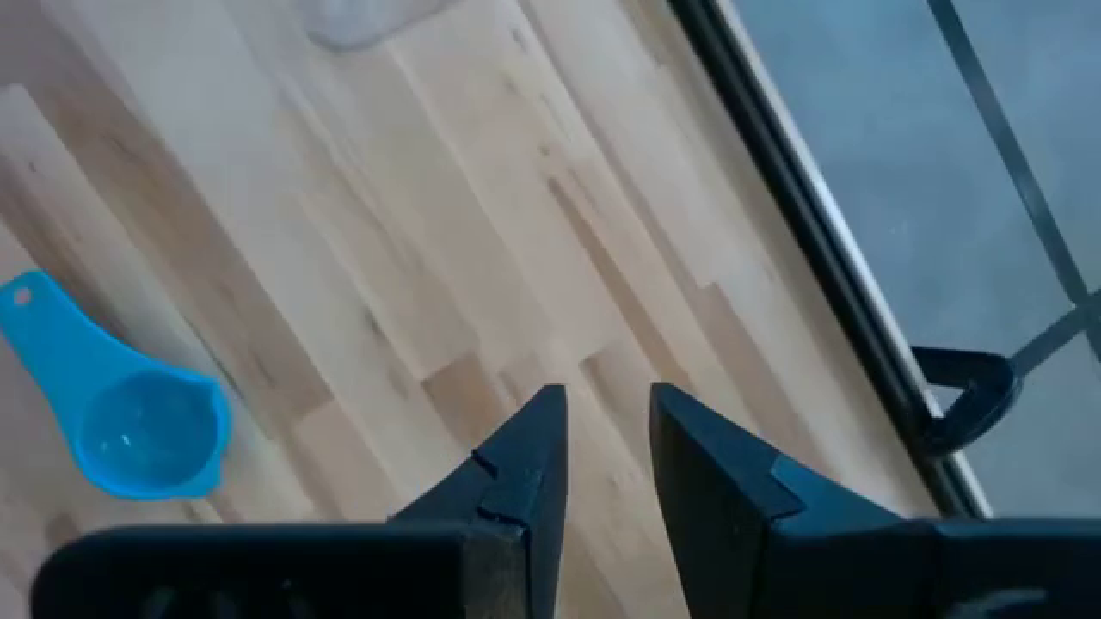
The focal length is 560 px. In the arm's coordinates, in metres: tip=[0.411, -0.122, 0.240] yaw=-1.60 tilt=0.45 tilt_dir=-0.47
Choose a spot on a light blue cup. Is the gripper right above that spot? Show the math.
Light blue cup: at (143, 411)
Going straight down, the gripper lands at: (500, 356)
Gap right in the picture ≈ -0.189 m
Gap up in the picture ≈ -0.028 m
Picture right, in the arm's axes = (cos(yaw), sin(yaw)) = (cos(-1.60), sin(-1.60)) = (-0.029, -1.000)
Picture up, in the arm's axes = (-sin(yaw), cos(yaw)) = (1.000, -0.029)
Move = gap right × picture right + gap up × picture up = -0.189 × (-0.029, -1.000) + (-0.028) × (1.000, -0.029) = (-0.023, 0.190) m
New position = tip + move = (0.411, -0.122) + (-0.023, 0.190) = (0.388, 0.068) m
Length of the move = √((-0.023)² + 0.190²) = 0.191 m
Lined up (within 0.02 m)? 0.191 ≥ 0.02, so no
